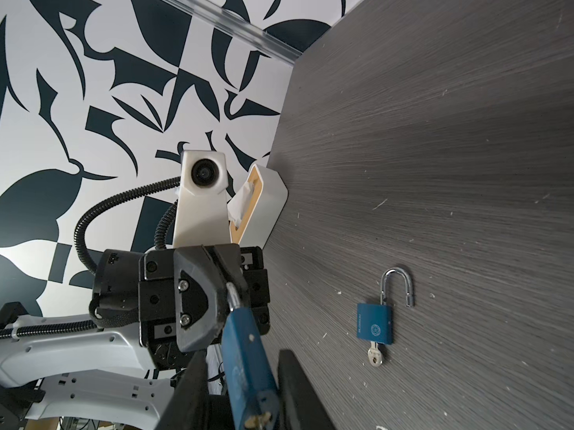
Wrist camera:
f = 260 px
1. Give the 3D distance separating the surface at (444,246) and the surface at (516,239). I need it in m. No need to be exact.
0.05 metres
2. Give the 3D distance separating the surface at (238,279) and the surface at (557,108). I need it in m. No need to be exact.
0.25 metres
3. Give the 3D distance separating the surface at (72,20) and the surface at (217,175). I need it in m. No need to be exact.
0.69 metres
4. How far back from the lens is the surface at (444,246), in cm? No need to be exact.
26 centimetres
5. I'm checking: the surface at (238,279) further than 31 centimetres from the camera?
no
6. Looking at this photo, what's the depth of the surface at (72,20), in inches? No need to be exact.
21 inches
